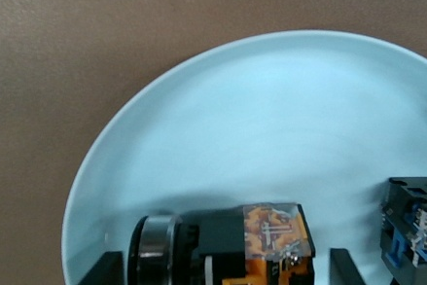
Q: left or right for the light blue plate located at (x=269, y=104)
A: right
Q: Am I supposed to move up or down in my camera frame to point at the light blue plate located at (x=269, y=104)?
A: up
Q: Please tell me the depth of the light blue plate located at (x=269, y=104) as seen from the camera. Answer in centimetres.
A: 15
